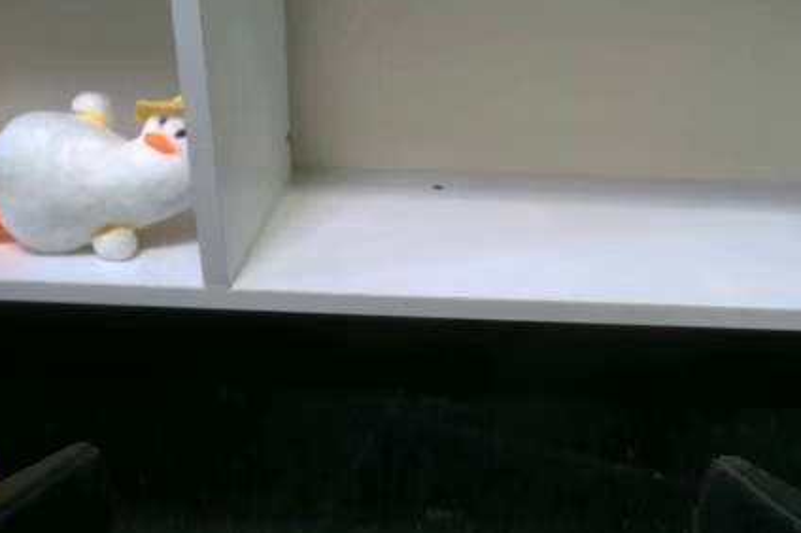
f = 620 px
Which way should I jog the tool to line it up with the white plush duck, left or right? -> left
